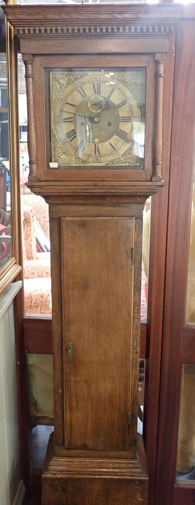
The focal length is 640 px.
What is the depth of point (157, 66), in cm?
195.4
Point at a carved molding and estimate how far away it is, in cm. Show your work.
Position in the image: (94, 19)
Endpoints: (7, 19), (179, 18)
Apparent size = sqrt((179 - 7)**2 + (19 - 18)**2) = 172 px
Physical size ~ 51.2 cm
Distance from the camera = focal length * physical size / apparent size = 640 * 51.2 / 172 = 190.5 cm
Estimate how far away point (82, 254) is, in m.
2.11
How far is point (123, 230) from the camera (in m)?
2.09
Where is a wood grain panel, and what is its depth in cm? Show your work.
Position in the image: (96, 332)
Endpoints: (96, 220), (100, 449)
Apparent size = sqrt((100 - 96)**2 + (449 - 220)**2) = 229 px
Physical size ~ 77.7 cm
Distance from the camera = focal length * physical size / apparent size = 640 * 77.7 / 229 = 217.2 cm
